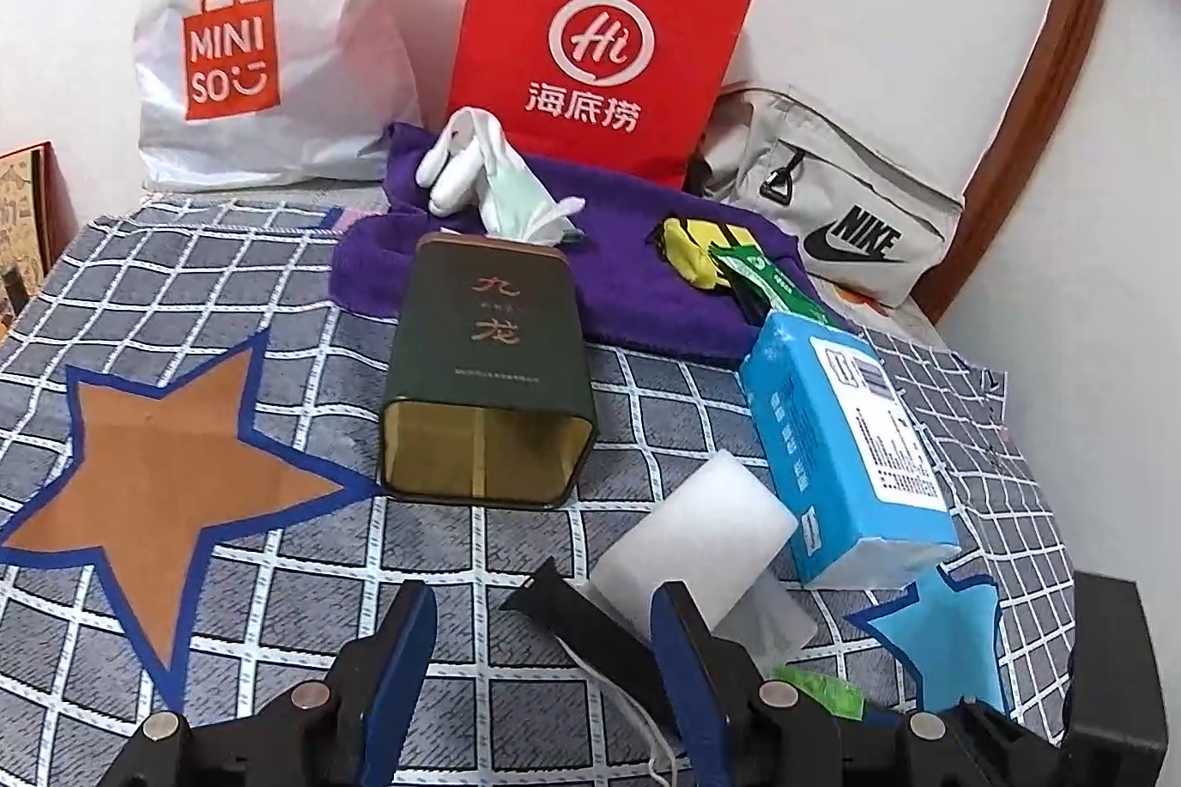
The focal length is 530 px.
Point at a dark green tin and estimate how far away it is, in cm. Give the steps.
Pixel: (484, 371)
Endpoints: (389, 360), (591, 386)
Apparent size = √((591 − 389)² + (386 − 360)²) = 204 px
Real size ≈ 7.6 cm
Depth = focal length × real size ÷ apparent size = 530 × 7.6 ÷ 204 = 19.7 cm
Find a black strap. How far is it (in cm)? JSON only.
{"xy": [587, 628], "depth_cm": 19.9}
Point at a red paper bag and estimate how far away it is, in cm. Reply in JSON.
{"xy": [604, 45], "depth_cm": 32.8}
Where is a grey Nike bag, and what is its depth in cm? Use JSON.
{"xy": [836, 216], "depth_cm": 42.9}
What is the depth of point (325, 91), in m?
0.285
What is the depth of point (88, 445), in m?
0.186
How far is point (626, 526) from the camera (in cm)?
23.6
